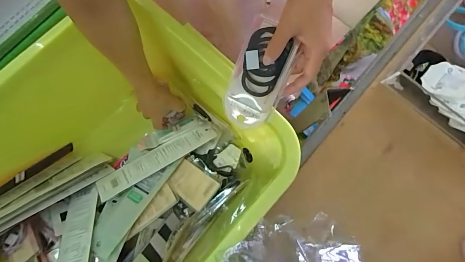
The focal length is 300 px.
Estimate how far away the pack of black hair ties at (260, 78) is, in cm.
38.2
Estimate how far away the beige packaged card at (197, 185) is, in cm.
58.6
